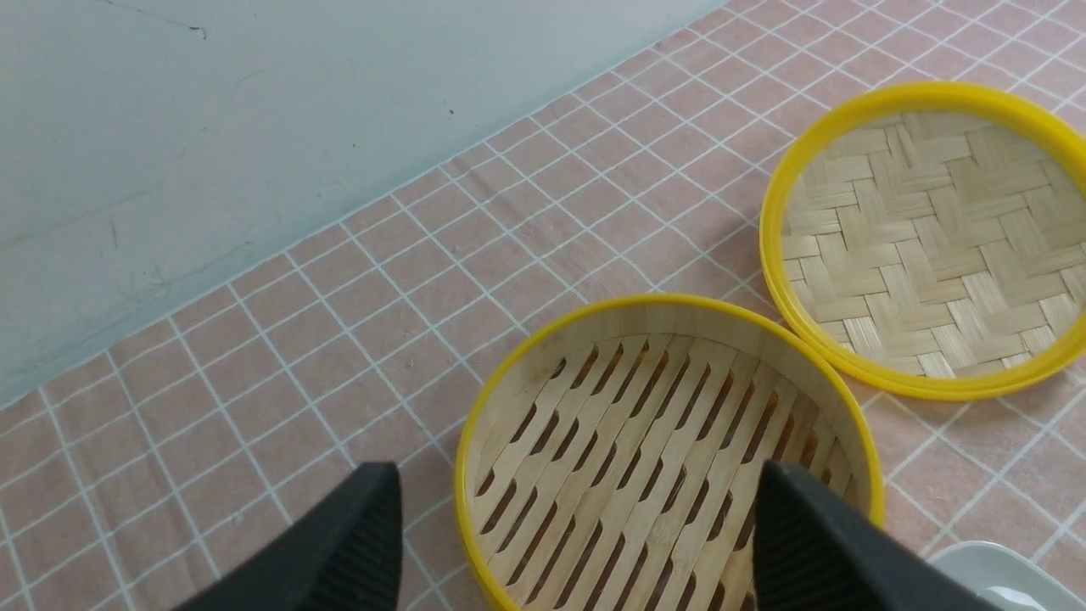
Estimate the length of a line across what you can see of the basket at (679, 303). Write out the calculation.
Physical size ≈ 22.5 cm
Edge pixels: (456, 451), (876, 451)
Apparent size = 876 − 456 = 420 px
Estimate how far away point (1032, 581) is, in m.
0.41
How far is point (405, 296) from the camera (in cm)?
58.2
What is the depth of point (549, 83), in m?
0.71
